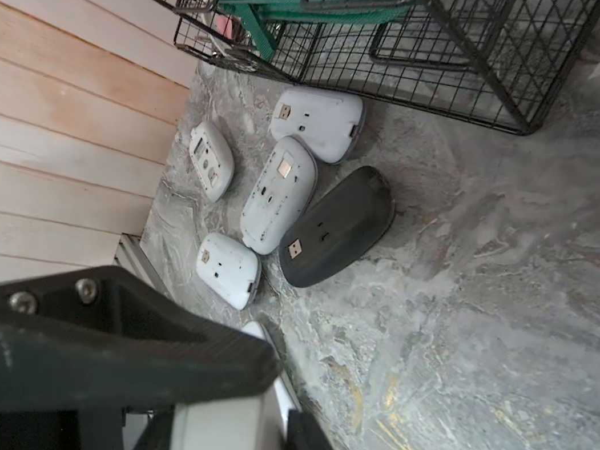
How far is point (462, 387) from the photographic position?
251 millimetres

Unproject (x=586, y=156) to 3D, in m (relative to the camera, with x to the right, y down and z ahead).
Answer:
(0.146, -0.034, 0.229)

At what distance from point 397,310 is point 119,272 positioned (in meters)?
0.217

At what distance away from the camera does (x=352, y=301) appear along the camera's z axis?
0.315 meters

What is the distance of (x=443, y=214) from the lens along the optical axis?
10.83 inches

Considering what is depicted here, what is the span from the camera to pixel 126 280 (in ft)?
0.366

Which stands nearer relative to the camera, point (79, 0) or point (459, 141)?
point (459, 141)

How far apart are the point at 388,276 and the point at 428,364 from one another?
5.9 centimetres

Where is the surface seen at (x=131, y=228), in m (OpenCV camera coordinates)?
(-0.307, 0.006, 0.648)

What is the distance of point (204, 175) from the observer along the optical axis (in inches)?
18.04

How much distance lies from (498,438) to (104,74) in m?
0.598

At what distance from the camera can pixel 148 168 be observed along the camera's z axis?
2.055 feet

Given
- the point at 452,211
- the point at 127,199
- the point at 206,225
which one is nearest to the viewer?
the point at 452,211

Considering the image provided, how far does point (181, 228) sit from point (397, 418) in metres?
0.360

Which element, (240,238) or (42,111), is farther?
(42,111)

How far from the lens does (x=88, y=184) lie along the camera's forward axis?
577 millimetres

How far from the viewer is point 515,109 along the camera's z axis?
0.697 ft

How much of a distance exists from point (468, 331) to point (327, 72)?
0.785 feet

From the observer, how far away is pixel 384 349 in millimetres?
290

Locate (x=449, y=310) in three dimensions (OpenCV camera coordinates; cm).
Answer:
(9.1, 5.0, 26.4)

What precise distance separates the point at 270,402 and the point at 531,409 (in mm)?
203

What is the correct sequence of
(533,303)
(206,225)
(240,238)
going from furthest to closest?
1. (206,225)
2. (240,238)
3. (533,303)

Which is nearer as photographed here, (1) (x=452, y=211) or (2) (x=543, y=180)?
(2) (x=543, y=180)
